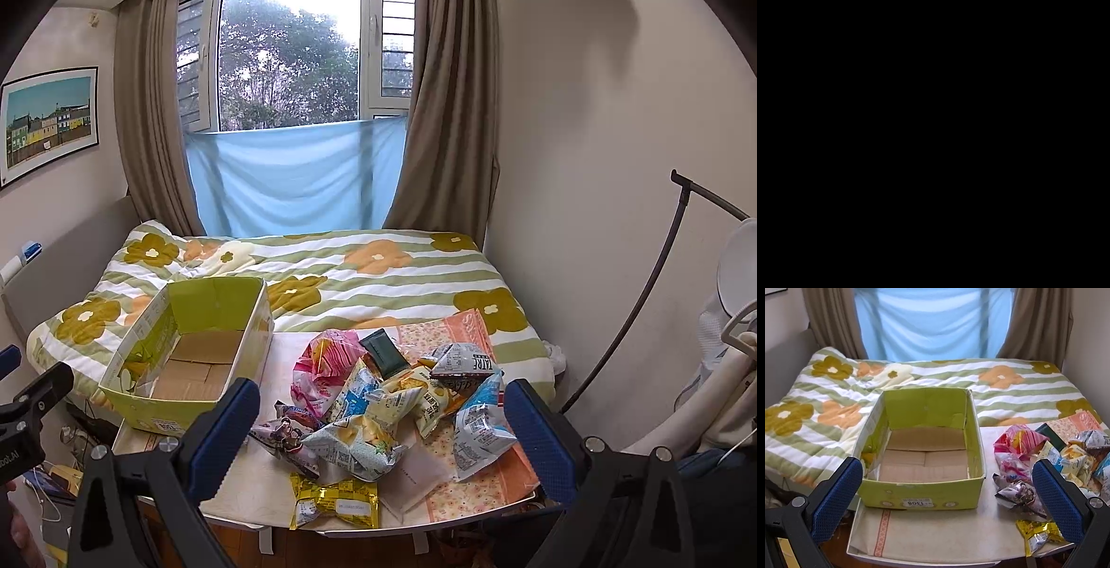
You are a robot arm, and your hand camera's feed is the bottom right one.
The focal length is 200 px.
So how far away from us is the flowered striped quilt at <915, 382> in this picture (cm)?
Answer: 106.0 cm
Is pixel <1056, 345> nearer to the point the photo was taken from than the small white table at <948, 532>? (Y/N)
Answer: N
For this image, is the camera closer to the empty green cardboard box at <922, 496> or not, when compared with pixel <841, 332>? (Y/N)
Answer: Y
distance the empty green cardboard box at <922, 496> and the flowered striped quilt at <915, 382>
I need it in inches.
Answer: 33.1 in
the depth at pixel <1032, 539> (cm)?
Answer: 26.9 cm
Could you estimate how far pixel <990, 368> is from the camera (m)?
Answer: 1.112 m
